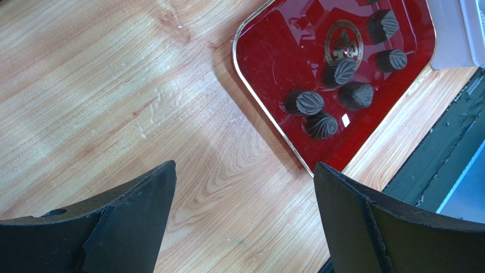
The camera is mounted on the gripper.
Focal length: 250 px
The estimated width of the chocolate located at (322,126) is 0.028 metres.
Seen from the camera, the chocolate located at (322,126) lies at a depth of 0.229 metres.
